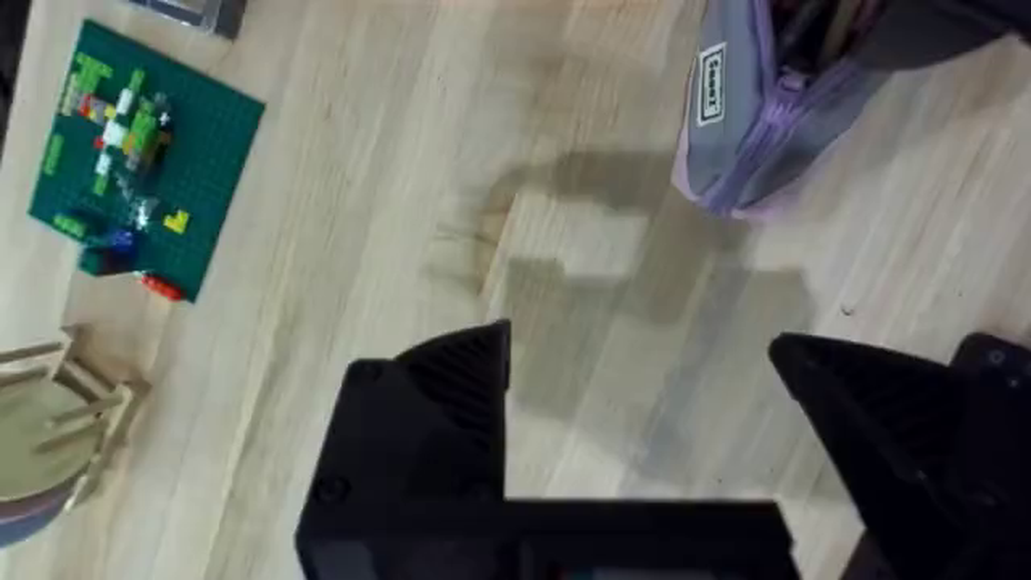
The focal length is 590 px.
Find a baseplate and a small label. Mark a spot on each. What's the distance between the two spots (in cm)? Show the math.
Baseplate: at (195, 178), depth ≈ 44.3 cm
Small label: at (714, 57), depth ≈ 32.3 cm
Gap across the image ≈ 35.2 cm
Depth gap = 44.3 − 32.3 = 12.0 cm
Distance = √(gap across the image² + depth gap²) = √(35.2² + 12.0²) = 37.2 cm
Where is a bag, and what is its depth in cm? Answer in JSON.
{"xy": [778, 66], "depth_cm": 27.9}
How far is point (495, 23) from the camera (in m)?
0.385
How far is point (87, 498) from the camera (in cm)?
50.7
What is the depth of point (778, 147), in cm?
28.7
